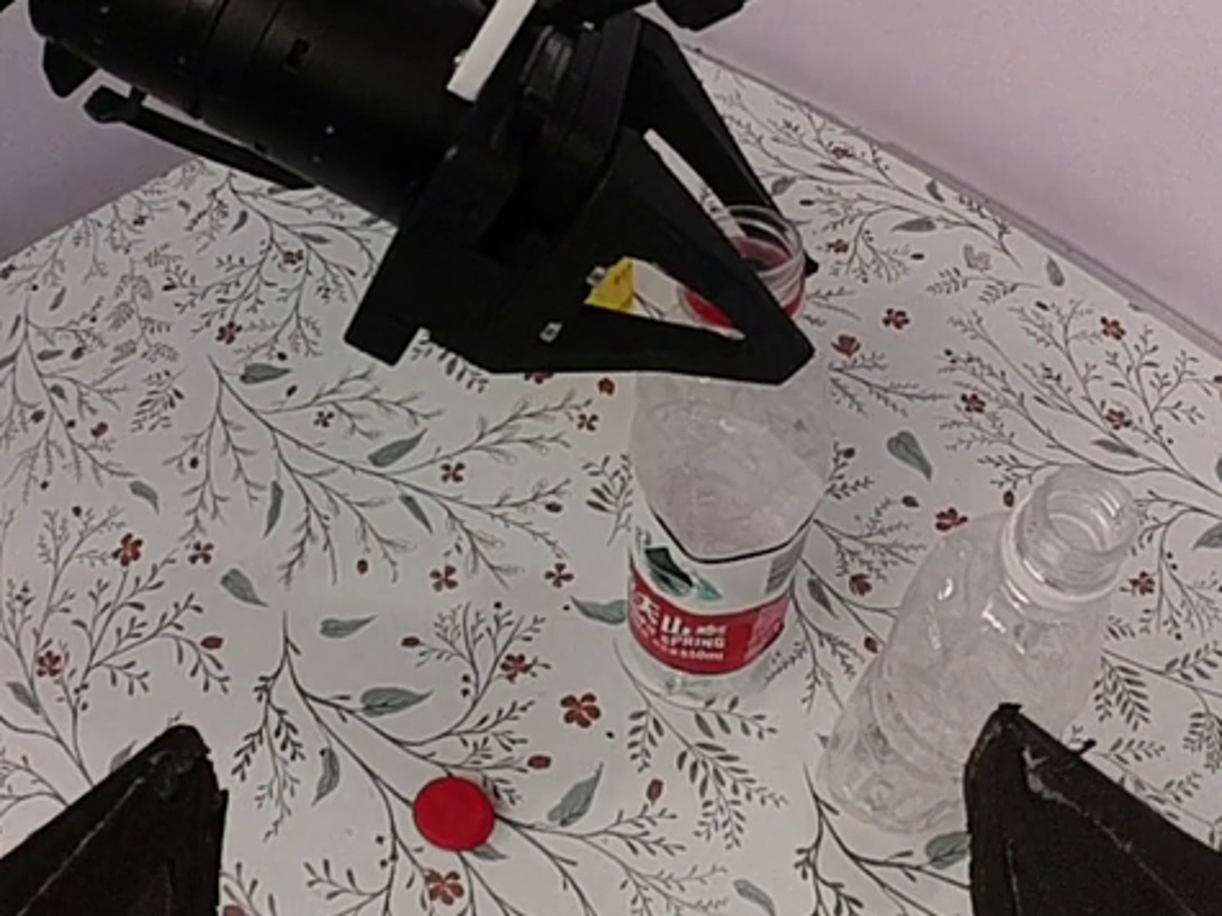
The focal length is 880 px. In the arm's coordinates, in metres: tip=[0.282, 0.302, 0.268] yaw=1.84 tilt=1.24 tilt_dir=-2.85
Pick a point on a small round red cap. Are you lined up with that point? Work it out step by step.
Small round red cap: at (451, 816)
Where the gripper would land if it went straight down: below the picture
Gap right in the picture: about -0.073 m
Gap up in the picture: about 0.059 m
Picture right, in the arm's axes = (cos(yaw), sin(yaw)) = (cos(1.84), sin(1.84)) = (-0.266, 0.964)
Picture up, in the arm's axes = (-sin(yaw), cos(yaw)) = (-0.964, -0.266)
Move = gap right * picture right + gap up * picture up = -0.073 * (-0.266, 0.964) + 0.059 * (-0.964, -0.266) = (-0.037, -0.086) m
Goal = tip + move = (0.282, 0.302) + (-0.037, -0.086) = (0.245, 0.216) m
Length of the move = sqrt((-0.037)^2 + (-0.086)^2) = 0.094 m
Lined up (within 0.02 m)? 0.094 >= 0.02, so no
